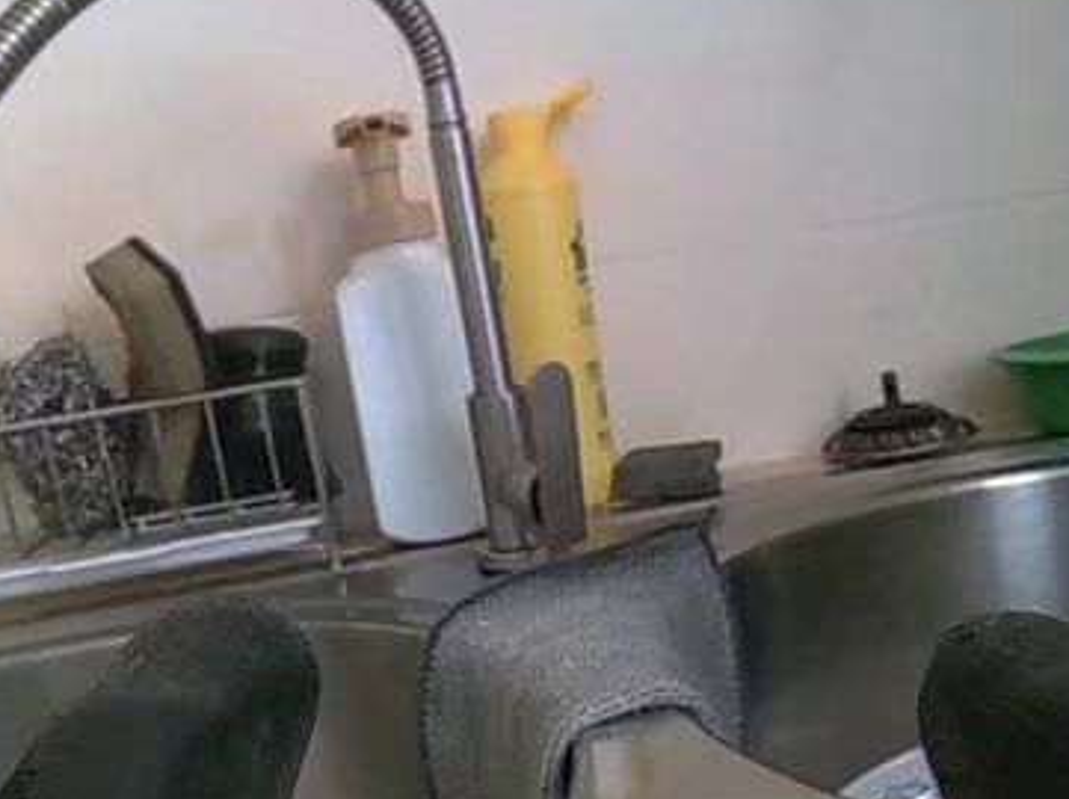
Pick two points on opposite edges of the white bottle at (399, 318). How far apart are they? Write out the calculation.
Actual size: about 19.5 cm
Opposite edges: (363, 115), (439, 540)
Size in pixels = sqrt((439 - 363)^2 + (540 - 115)^2) = 432 px
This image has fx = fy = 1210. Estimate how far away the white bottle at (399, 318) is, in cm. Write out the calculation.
Distance = focal length * actual size / size in pixels = 1210 * 19.5 / 432 = 54.6 cm
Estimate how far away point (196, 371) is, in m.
0.516
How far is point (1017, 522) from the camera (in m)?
0.524
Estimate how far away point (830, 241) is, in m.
0.616
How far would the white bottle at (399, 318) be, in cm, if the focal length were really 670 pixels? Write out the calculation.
Distance = focal length * actual size / size in pixels = 670 * 19.5 / 432 = 30.2 cm
